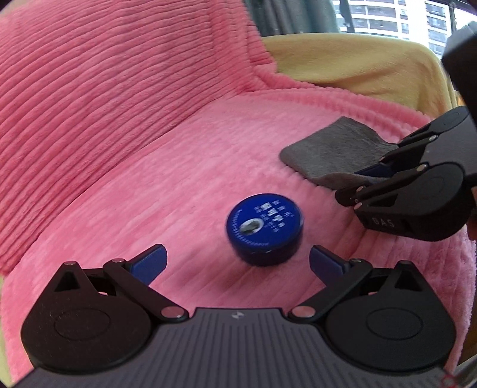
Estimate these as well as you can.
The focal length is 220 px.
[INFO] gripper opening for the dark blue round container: 6 centimetres
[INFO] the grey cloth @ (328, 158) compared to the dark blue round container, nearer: the dark blue round container
